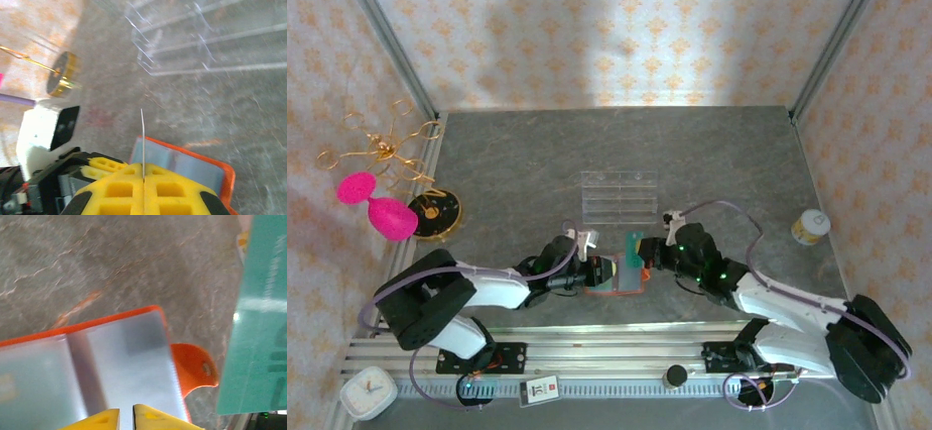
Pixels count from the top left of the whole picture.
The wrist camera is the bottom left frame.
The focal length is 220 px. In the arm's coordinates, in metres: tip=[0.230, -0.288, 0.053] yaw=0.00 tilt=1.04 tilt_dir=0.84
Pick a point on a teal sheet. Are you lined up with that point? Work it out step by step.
Teal sheet: at (268, 315)
Where the gripper would land, going straight down: (87, 412)
Gap right in the image ≈ 0.019 m
Gap up in the image ≈ 0.037 m
Image right, in the arm's axes = (cos(yaw), sin(yaw)) = (cos(0.00), sin(0.00)) = (1.000, 0.000)
Image up, in the arm's axes = (-sin(yaw), cos(yaw)) = (0.000, 1.000)
Move = gap right × image right + gap up × image up = 0.019 × (1.000, 0.000) + 0.037 × (0.000, 1.000) = (0.019, 0.037) m
Target = tip + move = (0.230, -0.288) + (0.019, 0.037) = (0.249, -0.251) m
Length of the move = √(0.019² + 0.037²) = 0.042 m
Lined up (within 0.02 m)? 0.042 ≥ 0.02, so no
